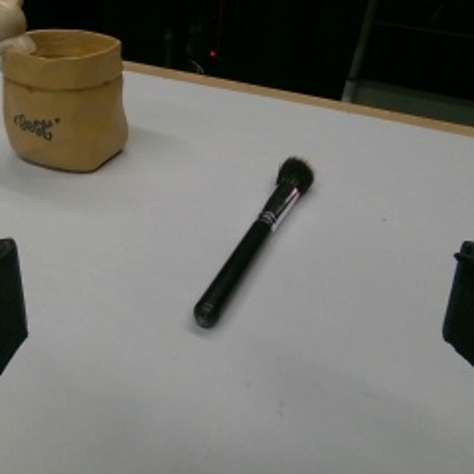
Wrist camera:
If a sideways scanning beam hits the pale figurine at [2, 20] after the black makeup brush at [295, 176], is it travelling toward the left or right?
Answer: left
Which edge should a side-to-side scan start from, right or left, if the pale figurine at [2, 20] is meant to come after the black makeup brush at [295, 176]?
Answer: right
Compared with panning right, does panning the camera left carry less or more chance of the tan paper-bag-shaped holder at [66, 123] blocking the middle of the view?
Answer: more
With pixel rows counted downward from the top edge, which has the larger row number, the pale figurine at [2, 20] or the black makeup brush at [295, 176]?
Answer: the black makeup brush
